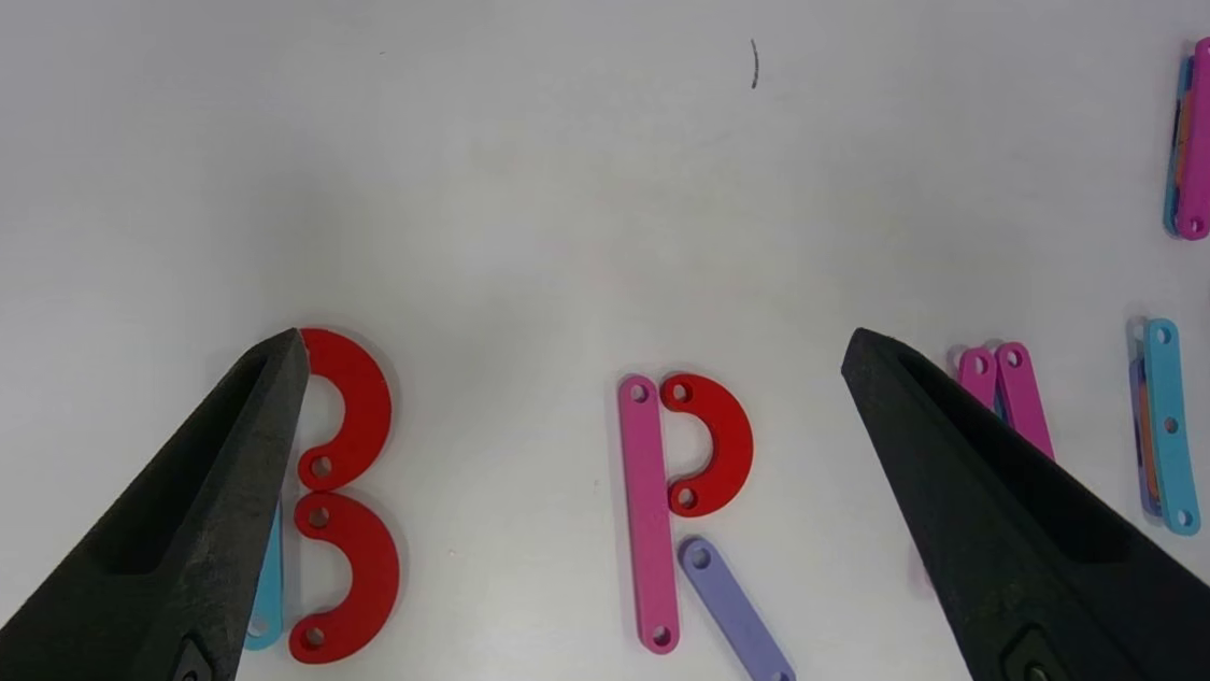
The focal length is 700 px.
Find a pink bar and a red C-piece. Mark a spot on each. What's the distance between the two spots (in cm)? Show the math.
Pink bar: at (637, 394), depth ≈ 33.8 cm
Red C-piece: at (703, 491), depth ≈ 33.5 cm
Difference across the image ≈ 5.7 cm
Depth difference = 33.8 - 33.5 = 0.3 cm
Total distance = √(difference across the image² + depth difference²) = √(5.7² + 0.3²) = 5.7 cm
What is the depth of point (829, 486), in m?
0.352
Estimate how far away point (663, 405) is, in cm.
34.3
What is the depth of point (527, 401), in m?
0.331
